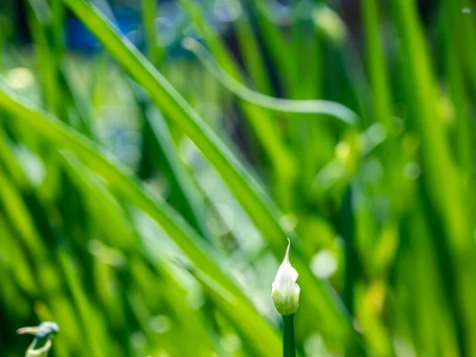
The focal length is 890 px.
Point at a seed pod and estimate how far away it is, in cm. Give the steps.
Position in the image: (285, 287)
Edges: (285, 315), (288, 240)
Size in the image = √((288 − 285)² + (315 − 240)²) = 75 px
Real size ≈ 3.5 cm
Distance = focal length × real size / size in the image = 890 × 3.5 / 75 = 41.5 cm
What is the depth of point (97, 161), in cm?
54.7
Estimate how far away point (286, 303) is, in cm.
41.7
